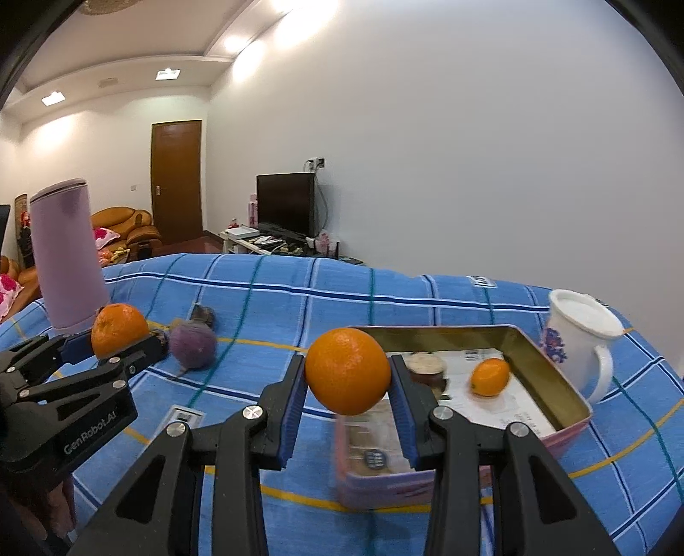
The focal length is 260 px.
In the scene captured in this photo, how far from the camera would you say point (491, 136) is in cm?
87.5

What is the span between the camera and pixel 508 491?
45 mm

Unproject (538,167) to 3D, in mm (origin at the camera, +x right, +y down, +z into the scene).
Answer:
(801, -530, 772)

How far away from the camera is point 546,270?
2.856 ft

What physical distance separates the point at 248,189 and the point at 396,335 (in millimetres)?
2812

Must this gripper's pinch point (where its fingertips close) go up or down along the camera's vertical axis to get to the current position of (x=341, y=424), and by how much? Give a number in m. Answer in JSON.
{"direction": "down", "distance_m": 0.040}

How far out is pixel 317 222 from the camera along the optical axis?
1.824 meters

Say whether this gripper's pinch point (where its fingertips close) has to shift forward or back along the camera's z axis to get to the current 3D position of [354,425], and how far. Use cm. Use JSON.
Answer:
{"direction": "forward", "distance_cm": 6.1}

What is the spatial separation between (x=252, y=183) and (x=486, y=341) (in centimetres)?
277.0

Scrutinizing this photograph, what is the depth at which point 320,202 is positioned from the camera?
1767mm

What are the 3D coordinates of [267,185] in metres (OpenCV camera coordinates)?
(-0.634, -0.900, 1.964)

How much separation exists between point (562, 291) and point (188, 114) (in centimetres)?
493.7

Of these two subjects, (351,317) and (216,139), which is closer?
(351,317)

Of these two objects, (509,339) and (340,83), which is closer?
(509,339)

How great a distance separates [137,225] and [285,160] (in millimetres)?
2400

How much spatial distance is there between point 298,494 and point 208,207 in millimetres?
4501

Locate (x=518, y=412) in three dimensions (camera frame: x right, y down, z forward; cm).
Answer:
(16.4, 11.1, 19.1)

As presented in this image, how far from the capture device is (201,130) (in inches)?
128.88

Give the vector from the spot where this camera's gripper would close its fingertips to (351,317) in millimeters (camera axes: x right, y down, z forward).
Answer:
(7, -10, 180)

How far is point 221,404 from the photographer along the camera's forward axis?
0.644ft

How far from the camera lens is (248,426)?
0.223 feet

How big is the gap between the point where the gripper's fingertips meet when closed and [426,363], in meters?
0.110

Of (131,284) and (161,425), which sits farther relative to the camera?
(131,284)

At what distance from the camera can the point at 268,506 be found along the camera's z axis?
0.120 meters

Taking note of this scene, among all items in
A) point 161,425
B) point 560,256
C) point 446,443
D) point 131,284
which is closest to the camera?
point 446,443

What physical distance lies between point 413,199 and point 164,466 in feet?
4.606

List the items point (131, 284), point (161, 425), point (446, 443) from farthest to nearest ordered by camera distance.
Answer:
1. point (131, 284)
2. point (161, 425)
3. point (446, 443)
